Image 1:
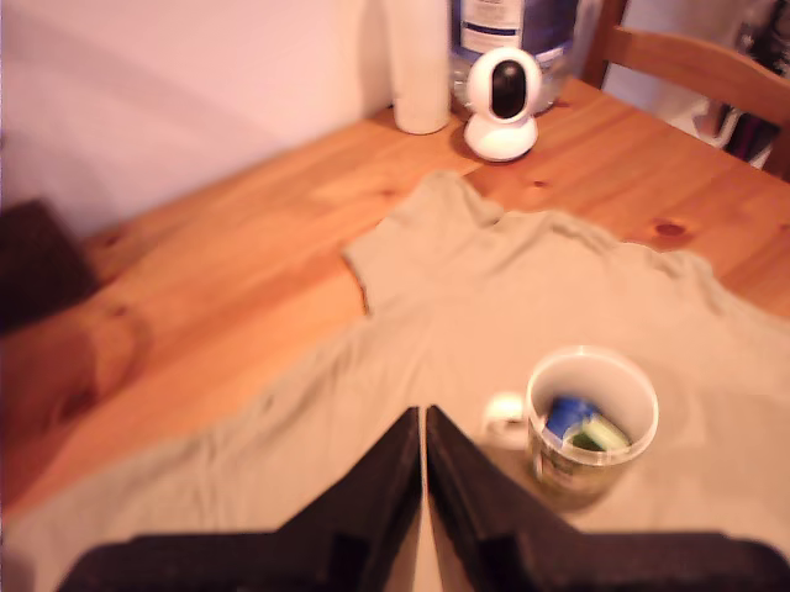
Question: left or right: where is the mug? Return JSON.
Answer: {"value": "right"}

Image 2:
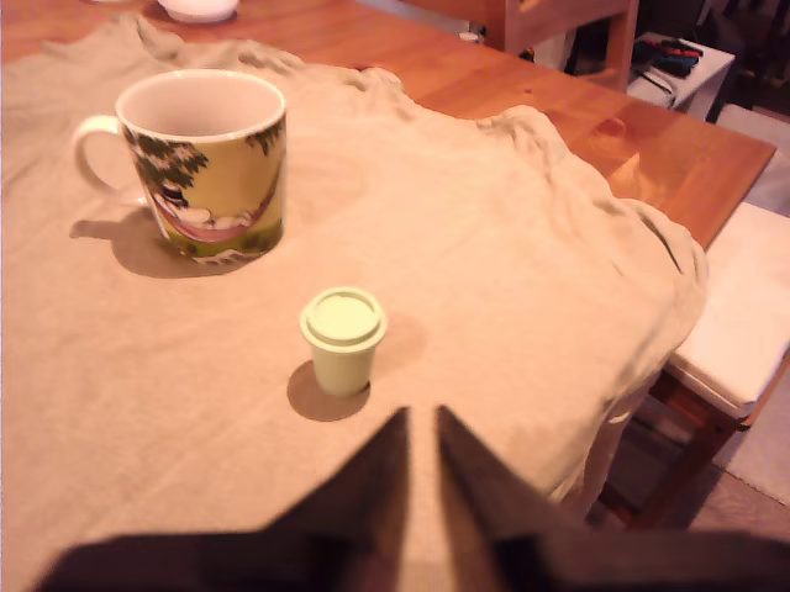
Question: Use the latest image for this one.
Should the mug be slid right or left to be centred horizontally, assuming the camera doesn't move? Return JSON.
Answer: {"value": "right"}

